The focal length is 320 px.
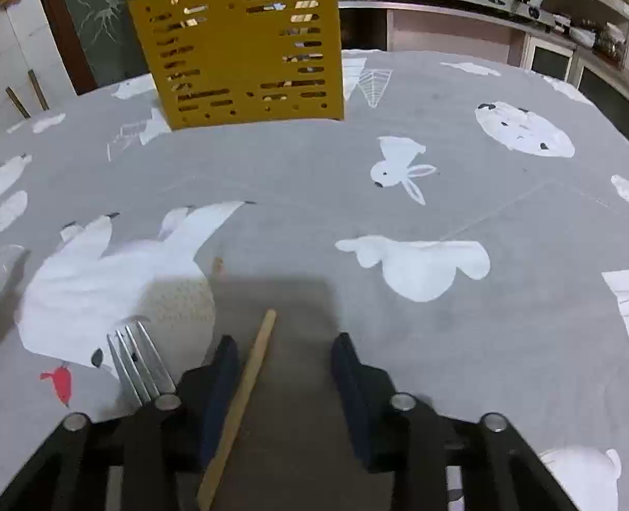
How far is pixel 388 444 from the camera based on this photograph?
0.07m

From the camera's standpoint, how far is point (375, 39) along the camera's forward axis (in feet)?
2.90

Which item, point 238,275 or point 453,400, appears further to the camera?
point 238,275

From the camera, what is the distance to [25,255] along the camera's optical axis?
16.8cm

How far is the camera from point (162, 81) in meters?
0.21

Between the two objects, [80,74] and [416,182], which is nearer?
[416,182]

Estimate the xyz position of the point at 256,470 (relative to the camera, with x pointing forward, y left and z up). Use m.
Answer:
(0.096, 0.019, -0.078)

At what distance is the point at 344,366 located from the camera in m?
0.10

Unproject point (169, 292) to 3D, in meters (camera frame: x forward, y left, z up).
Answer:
(0.145, 0.071, -0.018)

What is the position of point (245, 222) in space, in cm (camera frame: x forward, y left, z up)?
(17.1, 3.7, 1.8)

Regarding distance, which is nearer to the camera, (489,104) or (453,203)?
(453,203)

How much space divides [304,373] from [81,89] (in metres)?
1.89

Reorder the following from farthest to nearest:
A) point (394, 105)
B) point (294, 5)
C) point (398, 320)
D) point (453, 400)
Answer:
point (394, 105), point (294, 5), point (398, 320), point (453, 400)

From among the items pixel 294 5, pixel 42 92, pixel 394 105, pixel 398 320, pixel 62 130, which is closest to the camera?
pixel 398 320

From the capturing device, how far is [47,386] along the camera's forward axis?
110 millimetres

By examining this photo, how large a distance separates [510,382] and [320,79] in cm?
22.7

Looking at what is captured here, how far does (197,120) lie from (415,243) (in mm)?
203

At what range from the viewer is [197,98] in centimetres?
22.5

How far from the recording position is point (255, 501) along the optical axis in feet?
0.29

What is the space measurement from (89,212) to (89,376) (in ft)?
0.43

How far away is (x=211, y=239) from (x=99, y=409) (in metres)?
0.10

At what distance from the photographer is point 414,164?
19.6 cm

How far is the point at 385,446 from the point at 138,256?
157 mm
